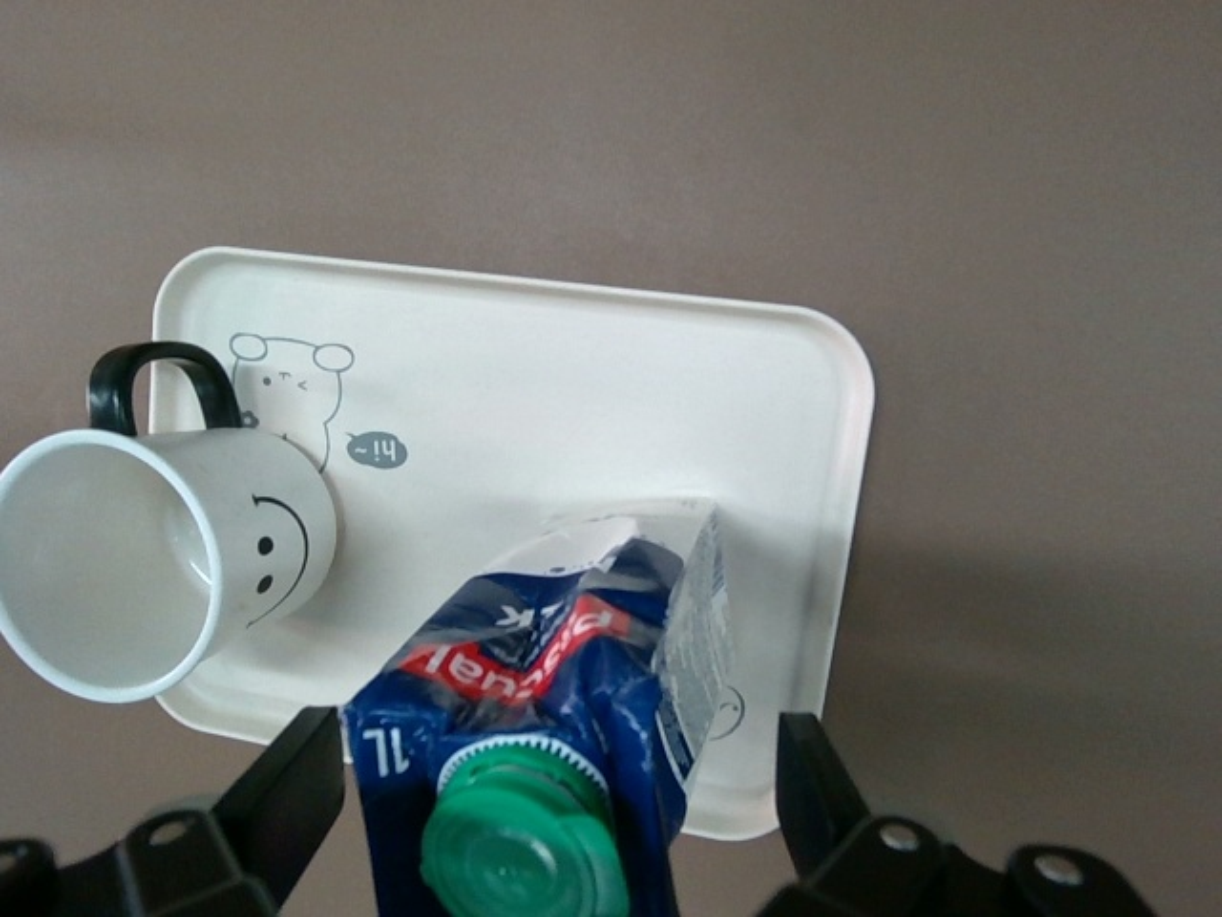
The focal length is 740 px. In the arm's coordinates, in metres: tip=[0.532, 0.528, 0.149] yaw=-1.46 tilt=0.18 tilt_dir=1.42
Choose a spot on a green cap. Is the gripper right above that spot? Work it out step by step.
Green cap: pixel (520, 841)
Spot straight below the gripper: (567, 730)
Error right in the picture ≈ 0.006 m (as if seen from straight overhead; perspective puts the point's pixel left of the landing spot)
Error up in the picture ≈ 0.006 m (as if seen from straight overhead; perspective puts the point's pixel below the landing spot)
Picture right, in the arm's axes = (cos(yaw), sin(yaw)) = (cos(-1.46), sin(-1.46)) = (0.111, -0.994)
Picture up, in the arm's axes = (-sin(yaw), cos(yaw)) = (0.994, 0.111)
Move = error right × picture right + error up × picture up = 0.006 × (0.111, -0.994) + 0.006 × (0.994, 0.111) = (0.007, -0.005) m
Goal = tip + move = (0.532, 0.528) + (0.007, -0.005) = (0.539, 0.523) m
Distance to move = √(0.007² + (-0.005)²) = 0.009 m
Lined up (within 0.02 m)? 0.009 < 0.02, so yes
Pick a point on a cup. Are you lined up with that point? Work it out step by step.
Cup: pixel (159, 545)
Spot straight below the gripper: (567, 730)
Error right in the picture ≈ -0.207 m
Error up in the picture ≈ 0.015 m
Picture right, in the arm's axes = (cos(yaw), sin(yaw)) = (cos(-1.46), sin(-1.46)) = (0.111, -0.994)
Picture up, in the arm's axes = (-sin(yaw), cos(yaw)) = (0.994, 0.111)
Move = error right × picture right + error up × picture up = -0.207 × (0.111, -0.994) + 0.015 × (0.994, 0.111) = (-0.008, 0.207) m
Goal = tip + move = (0.532, 0.528) + (-0.008, 0.207) = (0.524, 0.735) m
Distance to move = √((-0.008)² + 0.207²) = 0.207 m
Lined up (within 0.02 m)? 0.207 ≥ 0.02, so no
